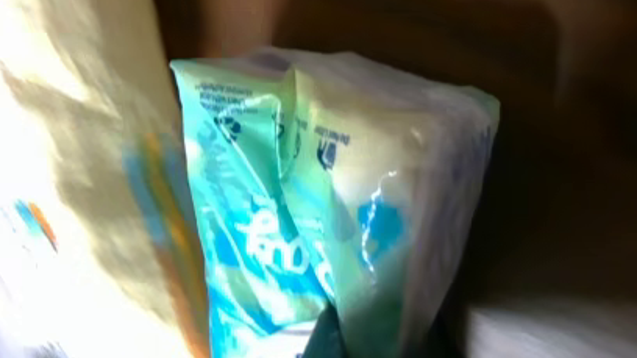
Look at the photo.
the depth at the spot at (x=153, y=261)? Give it in centimetres. Roughly is fine. Approx. 11 cm.
I'm trying to figure out if the spot at (x=556, y=128) or the spot at (x=456, y=335) is closer to the camera. Which? The spot at (x=556, y=128).
Quick one: the spot at (x=202, y=260) or the spot at (x=448, y=344), which is farther out from the camera? The spot at (x=202, y=260).
Is the spot at (x=233, y=205) more distant from the camera than 13 cm? True or false? False.
Let me check the distance from the spot at (x=448, y=344) to the spot at (x=153, y=261). Give it in centimetres. Roughly is fine. Approx. 7 cm.
What depth would a depth sensor at the camera report for the spot at (x=475, y=241)? Give it in centimetres. Roughly is fine. Approx. 9 cm.
What is the direct line distance between the spot at (x=556, y=128) and the spot at (x=202, y=260)? Give it in centimetres. Roughly is fine. Approx. 8 cm.
